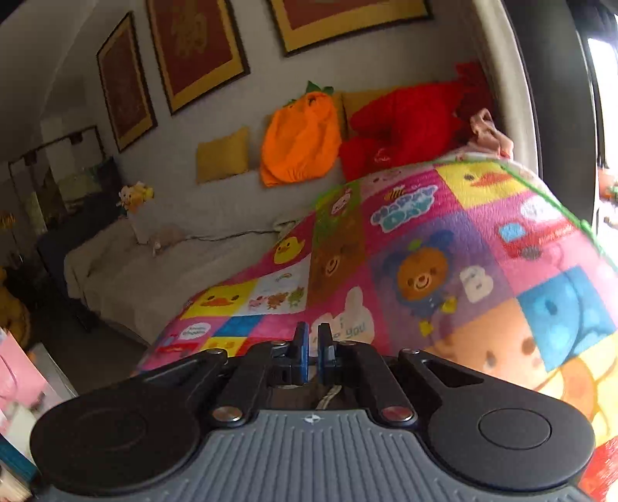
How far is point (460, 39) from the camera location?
734 millimetres

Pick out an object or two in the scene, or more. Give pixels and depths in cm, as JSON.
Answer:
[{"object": "orange cushion", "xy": [299, 143], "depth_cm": 107.6}, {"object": "sofa", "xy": [155, 267], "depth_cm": 130.2}, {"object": "red plush", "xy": [406, 128], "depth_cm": 72.0}]

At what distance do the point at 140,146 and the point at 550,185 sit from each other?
7.887 ft

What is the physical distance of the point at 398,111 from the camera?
744 mm

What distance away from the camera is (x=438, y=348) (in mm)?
318

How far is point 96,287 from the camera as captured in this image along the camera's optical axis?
138.8 centimetres

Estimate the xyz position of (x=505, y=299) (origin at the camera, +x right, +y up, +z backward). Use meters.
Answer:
(0.215, -0.042, -0.268)

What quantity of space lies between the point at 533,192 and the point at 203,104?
163.2cm

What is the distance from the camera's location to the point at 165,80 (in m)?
1.401

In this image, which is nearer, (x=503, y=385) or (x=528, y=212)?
(x=503, y=385)

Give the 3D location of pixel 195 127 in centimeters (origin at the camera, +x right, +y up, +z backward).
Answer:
(-69.6, 80.2, -149.9)

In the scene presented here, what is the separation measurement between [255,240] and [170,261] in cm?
49.3

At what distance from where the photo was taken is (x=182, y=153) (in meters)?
1.635

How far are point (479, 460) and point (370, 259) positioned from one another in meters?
0.464

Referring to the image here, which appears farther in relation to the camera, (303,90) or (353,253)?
(303,90)

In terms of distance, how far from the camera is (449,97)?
2.137ft

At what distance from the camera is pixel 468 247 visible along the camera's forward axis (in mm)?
347
